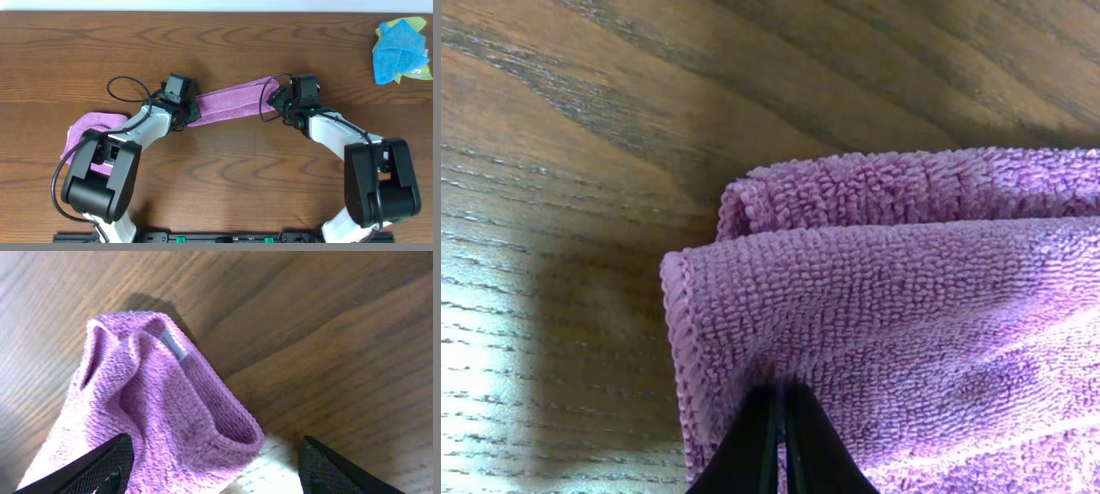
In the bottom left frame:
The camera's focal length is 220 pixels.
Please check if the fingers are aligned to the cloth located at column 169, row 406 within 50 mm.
yes
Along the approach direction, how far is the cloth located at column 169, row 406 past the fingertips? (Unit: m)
0.018 m
